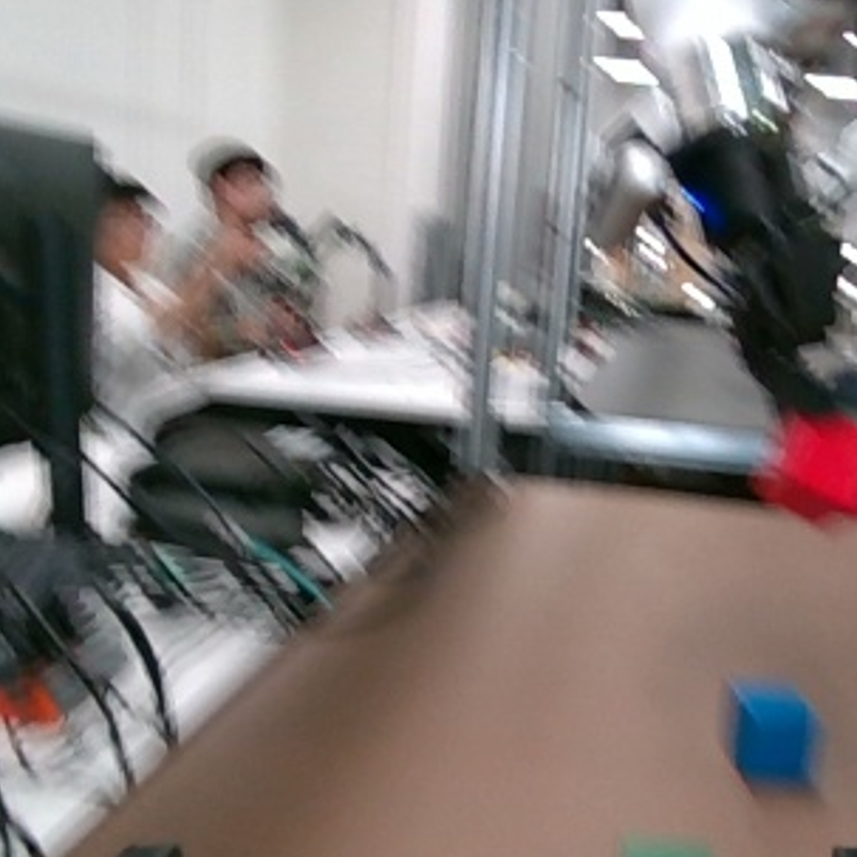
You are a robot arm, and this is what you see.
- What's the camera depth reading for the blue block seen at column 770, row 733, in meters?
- approximately 0.753 metres
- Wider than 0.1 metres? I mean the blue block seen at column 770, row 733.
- no
